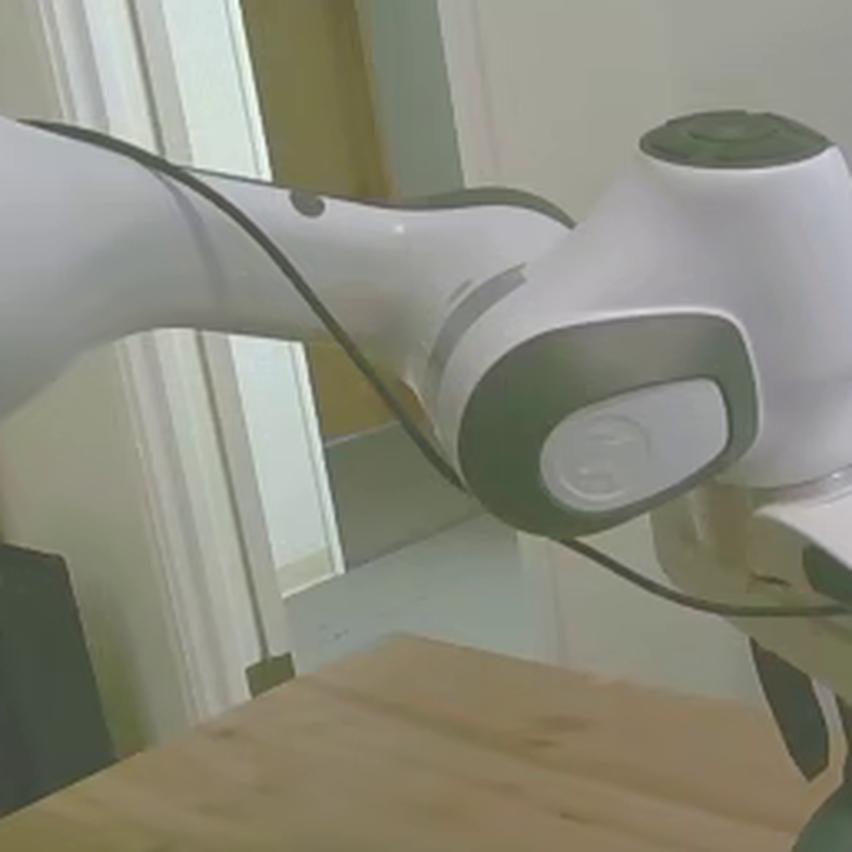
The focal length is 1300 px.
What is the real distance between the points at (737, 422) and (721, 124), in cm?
10.8
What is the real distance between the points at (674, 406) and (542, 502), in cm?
5.7
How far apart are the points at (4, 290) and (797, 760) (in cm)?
44.4
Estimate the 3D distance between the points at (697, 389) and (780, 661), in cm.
21.8
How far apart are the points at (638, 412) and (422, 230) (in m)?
0.142
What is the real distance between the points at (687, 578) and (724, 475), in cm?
14.2
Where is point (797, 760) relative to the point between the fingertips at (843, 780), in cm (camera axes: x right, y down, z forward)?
-2.2, -0.9, 0.6
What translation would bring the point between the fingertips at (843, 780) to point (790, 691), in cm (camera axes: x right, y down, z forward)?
-2.9, -4.8, -1.7
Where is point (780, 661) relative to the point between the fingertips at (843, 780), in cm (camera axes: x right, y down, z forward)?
-3.6, -6.4, -3.0
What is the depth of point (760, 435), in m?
0.490
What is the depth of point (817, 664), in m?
0.577
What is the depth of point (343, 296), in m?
0.527
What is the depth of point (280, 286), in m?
0.512
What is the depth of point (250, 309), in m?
0.511
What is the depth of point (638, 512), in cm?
46.7
